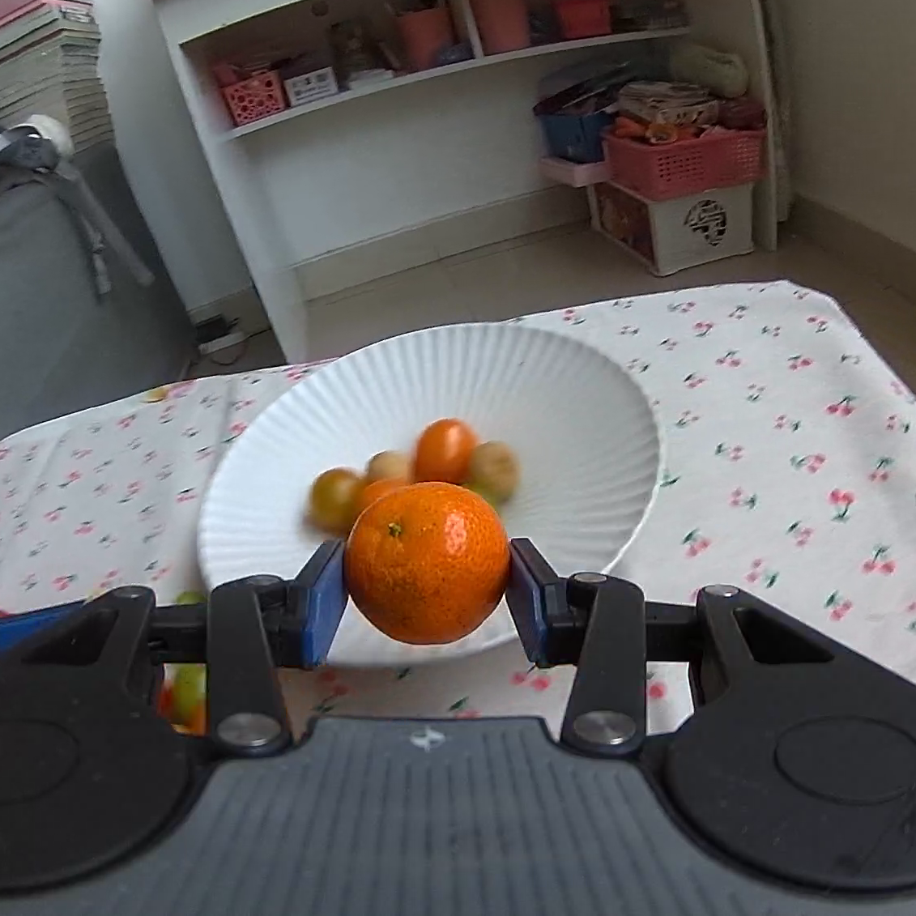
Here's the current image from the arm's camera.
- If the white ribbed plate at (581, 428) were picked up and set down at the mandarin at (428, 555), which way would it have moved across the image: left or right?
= left
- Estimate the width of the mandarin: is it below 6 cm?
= Yes
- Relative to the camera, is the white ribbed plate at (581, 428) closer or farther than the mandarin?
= farther
